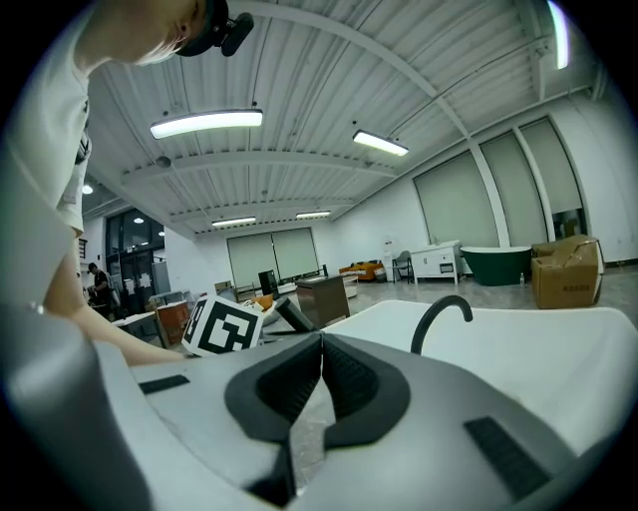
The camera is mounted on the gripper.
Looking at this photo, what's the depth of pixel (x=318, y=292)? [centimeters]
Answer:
186.3 centimeters.
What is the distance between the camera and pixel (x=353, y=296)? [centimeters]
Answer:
346.5 centimeters.
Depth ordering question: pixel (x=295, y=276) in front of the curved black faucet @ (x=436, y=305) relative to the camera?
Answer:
No.
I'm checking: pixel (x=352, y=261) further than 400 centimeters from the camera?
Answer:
Yes.
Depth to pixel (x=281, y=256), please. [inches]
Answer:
210.9 inches.
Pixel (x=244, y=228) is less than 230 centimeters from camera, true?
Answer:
No.
